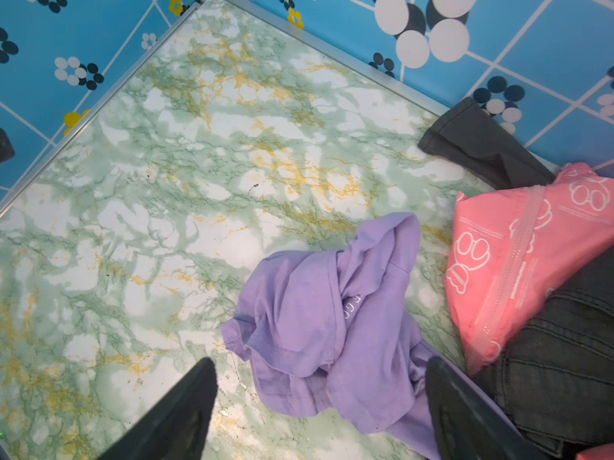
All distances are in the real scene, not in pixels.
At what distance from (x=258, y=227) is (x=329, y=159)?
0.488 feet

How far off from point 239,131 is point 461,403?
44.0cm

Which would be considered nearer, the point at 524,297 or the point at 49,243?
the point at 524,297

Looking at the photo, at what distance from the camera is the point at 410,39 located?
37.8cm

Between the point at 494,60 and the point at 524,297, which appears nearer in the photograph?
the point at 524,297

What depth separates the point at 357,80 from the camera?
42.9 cm

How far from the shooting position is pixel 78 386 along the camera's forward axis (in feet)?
1.215

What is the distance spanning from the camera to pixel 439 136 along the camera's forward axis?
369 mm

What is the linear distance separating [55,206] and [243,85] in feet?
1.189

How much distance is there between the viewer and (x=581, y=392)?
22.5 centimetres

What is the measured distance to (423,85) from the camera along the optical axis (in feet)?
1.396

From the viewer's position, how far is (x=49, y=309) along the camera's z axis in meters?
0.400

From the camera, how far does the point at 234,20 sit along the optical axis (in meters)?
0.489

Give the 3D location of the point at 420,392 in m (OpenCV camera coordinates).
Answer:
(0.129, 0.171, 0.289)

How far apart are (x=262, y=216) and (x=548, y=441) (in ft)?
1.240

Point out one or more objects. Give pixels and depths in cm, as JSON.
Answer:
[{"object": "dark grey-black garment", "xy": [588, 358], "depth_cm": 23.2}, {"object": "salmon-pink garment", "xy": [521, 246], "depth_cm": 28.4}]

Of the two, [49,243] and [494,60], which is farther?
[49,243]

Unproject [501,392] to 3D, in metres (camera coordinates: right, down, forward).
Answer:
(0.185, 0.146, 0.240)
